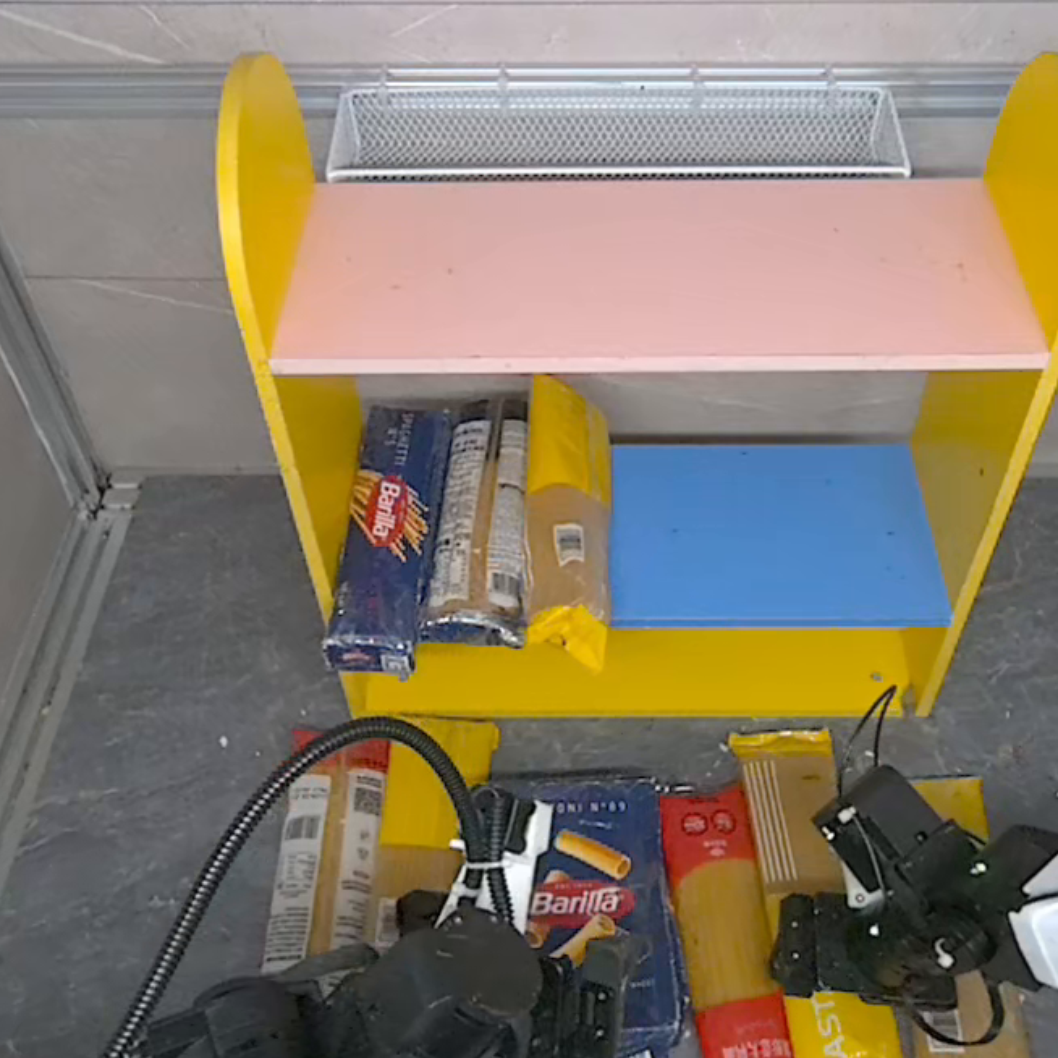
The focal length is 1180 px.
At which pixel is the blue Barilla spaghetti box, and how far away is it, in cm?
(382, 576), 91.4 cm
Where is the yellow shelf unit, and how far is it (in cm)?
(863, 359), 73.2 cm
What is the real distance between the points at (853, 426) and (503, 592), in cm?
48.7
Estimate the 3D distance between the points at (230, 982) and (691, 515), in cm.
57.7
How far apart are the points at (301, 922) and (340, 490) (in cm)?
34.2
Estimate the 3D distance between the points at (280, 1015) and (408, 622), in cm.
39.3
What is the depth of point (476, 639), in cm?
89.9
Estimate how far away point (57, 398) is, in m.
1.163
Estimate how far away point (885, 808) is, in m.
0.717
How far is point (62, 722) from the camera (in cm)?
104.4
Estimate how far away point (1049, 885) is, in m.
0.618
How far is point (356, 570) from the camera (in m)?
0.915
